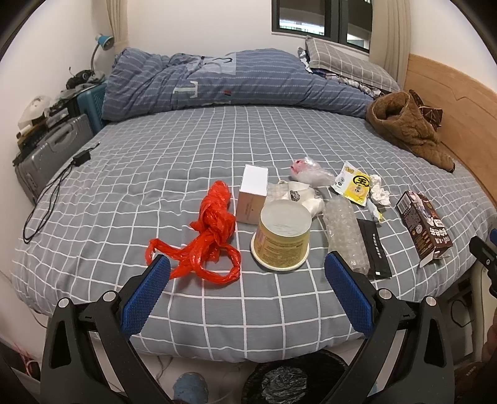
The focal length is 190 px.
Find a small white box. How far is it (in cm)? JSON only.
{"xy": [253, 194], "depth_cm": 27.2}
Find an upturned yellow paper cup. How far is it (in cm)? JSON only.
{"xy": [283, 238], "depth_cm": 21.3}
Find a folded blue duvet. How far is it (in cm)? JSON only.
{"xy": [233, 81], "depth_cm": 75.6}
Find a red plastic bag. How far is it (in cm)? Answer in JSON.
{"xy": [214, 236], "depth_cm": 24.7}
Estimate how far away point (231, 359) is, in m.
0.192
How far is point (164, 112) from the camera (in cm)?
83.7
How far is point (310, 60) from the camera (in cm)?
79.0
